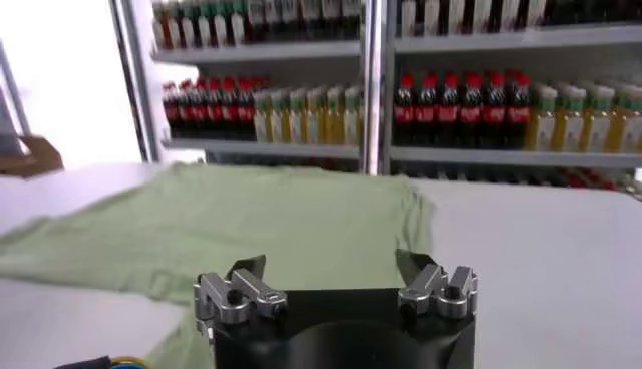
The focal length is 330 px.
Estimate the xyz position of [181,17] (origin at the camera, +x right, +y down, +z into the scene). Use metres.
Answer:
(-0.412, -0.490, 0.947)

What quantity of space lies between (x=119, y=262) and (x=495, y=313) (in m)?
0.38

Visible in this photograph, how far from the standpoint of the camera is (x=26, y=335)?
27.1 centimetres

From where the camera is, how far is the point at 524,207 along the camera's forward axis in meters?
0.44

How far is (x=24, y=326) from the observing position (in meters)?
0.28

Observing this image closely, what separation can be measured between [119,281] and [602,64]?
114.3 cm

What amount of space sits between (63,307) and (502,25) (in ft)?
2.93

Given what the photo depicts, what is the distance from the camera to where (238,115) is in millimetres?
967

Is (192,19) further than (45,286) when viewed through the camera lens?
Yes

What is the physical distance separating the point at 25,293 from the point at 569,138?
0.98 metres

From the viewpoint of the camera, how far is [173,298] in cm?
30.8

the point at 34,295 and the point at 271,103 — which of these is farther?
the point at 271,103

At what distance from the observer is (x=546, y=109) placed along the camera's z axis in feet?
2.50

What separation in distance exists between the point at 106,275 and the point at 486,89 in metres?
0.82

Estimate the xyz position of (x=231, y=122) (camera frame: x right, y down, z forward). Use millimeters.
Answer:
(-275, -193, 978)

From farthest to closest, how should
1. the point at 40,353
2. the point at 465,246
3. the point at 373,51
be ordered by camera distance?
the point at 373,51 > the point at 465,246 > the point at 40,353

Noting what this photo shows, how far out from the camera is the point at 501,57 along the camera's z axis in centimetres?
88.0

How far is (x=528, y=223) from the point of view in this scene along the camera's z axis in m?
0.41

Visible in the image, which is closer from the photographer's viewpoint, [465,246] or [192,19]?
[465,246]

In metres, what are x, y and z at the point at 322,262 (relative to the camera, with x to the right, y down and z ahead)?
(-0.002, 0.080, 0.361)

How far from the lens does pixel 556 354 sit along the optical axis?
0.25 m

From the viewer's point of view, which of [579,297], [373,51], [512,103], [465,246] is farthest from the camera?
[512,103]

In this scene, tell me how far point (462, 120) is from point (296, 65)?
1.697 feet
